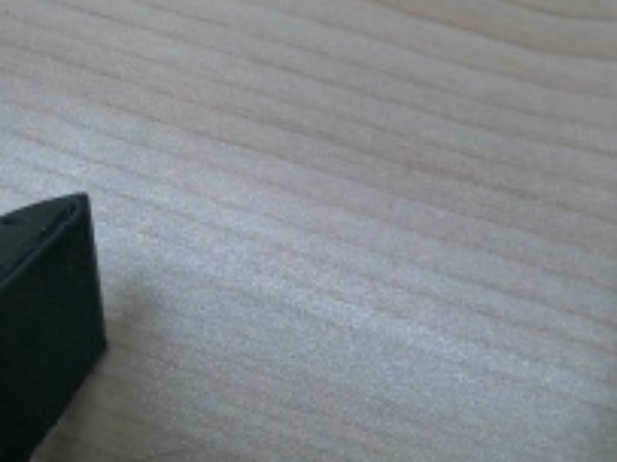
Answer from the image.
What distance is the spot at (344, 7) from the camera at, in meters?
0.119 metres.

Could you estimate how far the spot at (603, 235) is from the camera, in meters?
0.102 metres.

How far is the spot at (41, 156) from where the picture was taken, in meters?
0.112 metres.

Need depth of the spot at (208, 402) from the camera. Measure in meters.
0.097 metres.

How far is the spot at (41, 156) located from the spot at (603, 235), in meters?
0.093 metres.

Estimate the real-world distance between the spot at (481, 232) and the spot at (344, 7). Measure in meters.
0.049 metres.

